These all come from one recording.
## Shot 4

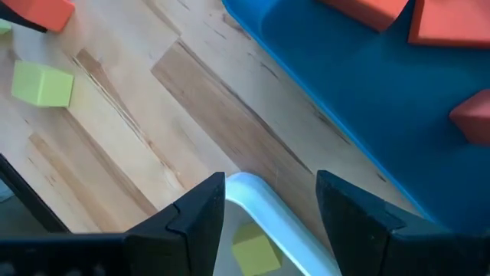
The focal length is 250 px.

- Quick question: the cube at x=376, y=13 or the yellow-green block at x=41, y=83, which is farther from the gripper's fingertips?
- The yellow-green block
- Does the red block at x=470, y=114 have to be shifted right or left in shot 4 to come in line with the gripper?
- Left
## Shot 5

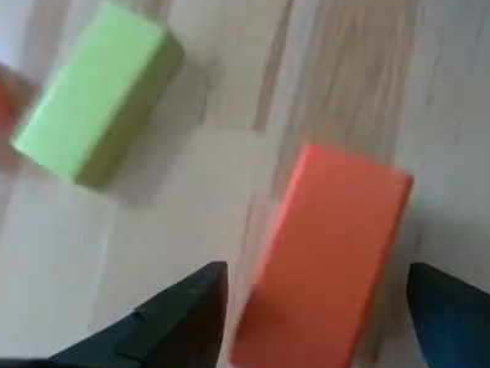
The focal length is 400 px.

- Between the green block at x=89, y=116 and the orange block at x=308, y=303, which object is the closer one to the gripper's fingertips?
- The orange block
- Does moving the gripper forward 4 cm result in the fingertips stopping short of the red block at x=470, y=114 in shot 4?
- Yep
